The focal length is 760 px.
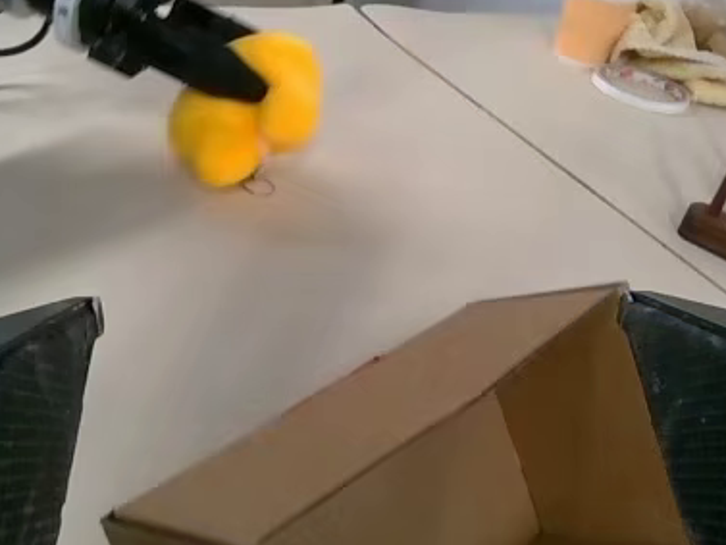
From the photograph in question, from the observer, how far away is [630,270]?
43.9 cm

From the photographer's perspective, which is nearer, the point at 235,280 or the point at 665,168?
the point at 235,280

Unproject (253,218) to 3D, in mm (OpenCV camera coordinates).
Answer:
(-60, -29, 404)

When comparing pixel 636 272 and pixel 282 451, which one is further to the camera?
pixel 636 272

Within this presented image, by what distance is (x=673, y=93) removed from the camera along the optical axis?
707 mm

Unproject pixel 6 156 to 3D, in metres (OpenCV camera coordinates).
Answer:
(-0.196, -0.064, 0.406)

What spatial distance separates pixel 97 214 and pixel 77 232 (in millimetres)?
17

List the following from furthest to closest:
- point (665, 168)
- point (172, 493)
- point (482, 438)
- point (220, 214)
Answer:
point (665, 168) → point (220, 214) → point (482, 438) → point (172, 493)

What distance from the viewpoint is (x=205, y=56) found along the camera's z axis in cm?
39.7

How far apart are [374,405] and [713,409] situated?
0.121 meters

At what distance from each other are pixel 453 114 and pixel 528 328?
38.2cm

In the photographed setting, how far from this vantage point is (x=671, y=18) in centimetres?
75.2

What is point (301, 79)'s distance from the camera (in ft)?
1.376

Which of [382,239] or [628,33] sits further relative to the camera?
[628,33]

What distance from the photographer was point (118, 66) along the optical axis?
0.404m

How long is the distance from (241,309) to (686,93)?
1.771 ft

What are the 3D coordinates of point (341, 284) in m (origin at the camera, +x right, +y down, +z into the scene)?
(-0.012, 0.005, 0.374)

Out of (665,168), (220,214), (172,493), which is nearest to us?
(172,493)

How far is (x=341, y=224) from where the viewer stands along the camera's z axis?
0.415 meters

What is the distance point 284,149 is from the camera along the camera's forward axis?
0.432m

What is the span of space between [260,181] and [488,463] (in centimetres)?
23.0

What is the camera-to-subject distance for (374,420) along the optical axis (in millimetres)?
185
